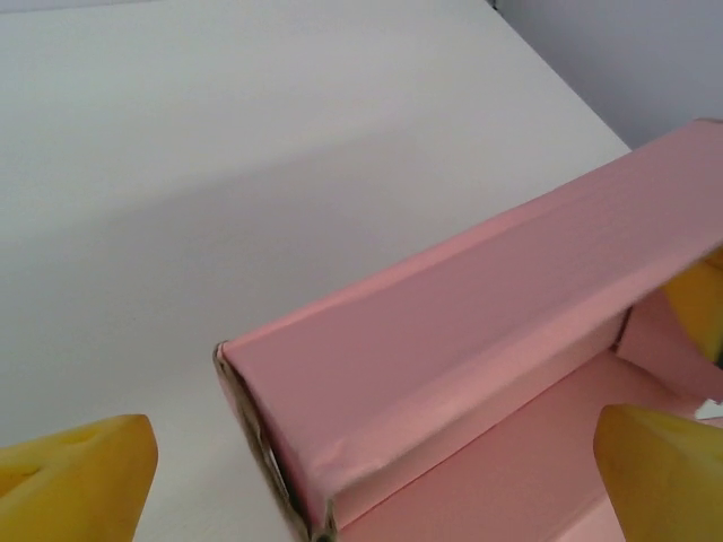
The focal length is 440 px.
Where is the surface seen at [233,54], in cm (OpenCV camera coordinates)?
(-12.1, -21.0, 42.8)

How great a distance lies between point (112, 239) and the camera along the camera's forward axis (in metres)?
0.302

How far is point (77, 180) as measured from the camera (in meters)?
0.316

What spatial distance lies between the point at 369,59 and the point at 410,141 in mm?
123

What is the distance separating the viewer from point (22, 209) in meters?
0.294

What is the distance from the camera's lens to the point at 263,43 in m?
0.449

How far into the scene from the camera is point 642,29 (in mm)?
529

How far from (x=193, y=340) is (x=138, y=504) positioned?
20.7 centimetres

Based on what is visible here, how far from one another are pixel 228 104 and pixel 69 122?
12.6 centimetres

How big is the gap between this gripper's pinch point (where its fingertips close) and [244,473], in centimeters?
19.8

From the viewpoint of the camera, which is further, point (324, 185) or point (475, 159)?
point (475, 159)

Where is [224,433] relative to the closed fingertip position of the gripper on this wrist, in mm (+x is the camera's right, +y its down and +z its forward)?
(-83, 63, 173)

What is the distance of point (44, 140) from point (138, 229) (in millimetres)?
102

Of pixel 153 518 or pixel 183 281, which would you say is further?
pixel 183 281

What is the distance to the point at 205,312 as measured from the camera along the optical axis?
29.8cm

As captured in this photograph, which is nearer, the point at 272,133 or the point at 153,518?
the point at 153,518

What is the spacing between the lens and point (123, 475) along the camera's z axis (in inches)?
3.32

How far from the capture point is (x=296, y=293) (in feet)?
1.066

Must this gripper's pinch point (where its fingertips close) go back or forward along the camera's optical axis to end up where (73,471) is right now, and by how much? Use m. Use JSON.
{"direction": "back", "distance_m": 0.022}

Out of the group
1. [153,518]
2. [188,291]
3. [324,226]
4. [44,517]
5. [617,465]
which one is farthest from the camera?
[324,226]

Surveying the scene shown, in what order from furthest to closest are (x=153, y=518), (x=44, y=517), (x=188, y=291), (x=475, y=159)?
(x=475, y=159)
(x=188, y=291)
(x=153, y=518)
(x=44, y=517)

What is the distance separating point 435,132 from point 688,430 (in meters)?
0.420

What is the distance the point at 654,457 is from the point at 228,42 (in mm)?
477

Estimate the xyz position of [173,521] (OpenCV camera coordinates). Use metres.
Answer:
(-0.100, 0.135, 0.237)

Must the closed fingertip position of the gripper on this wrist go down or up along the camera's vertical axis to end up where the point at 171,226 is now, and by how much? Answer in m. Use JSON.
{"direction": "up", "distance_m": 0.067}

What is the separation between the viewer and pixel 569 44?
61.0 cm

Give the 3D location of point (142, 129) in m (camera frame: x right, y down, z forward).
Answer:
(-0.173, -0.114, 0.354)
